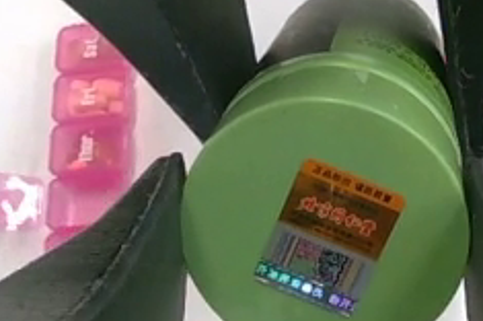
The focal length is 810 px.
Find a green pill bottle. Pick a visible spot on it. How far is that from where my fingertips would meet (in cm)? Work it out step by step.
Where the fingertips would meet: at (332, 178), depth ≈ 14.9 cm
Green pill bottle: at (325, 221), depth ≈ 13.5 cm
Ahead = object depth - fingertip depth = 13.5 - 14.9 = -1.4 cm
Right of the fingertips ≈ -0.1 cm
Down from the fingertips ≈ 0.6 cm
Straight-line distance = sqrt(ahead^2 + right^2 + down^2) = sqrt((-1.4)^2 + (-0.1)^2 + 0.6^2) = 1.5 cm
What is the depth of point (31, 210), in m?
0.389
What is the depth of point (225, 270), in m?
0.139
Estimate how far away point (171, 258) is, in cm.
11.0
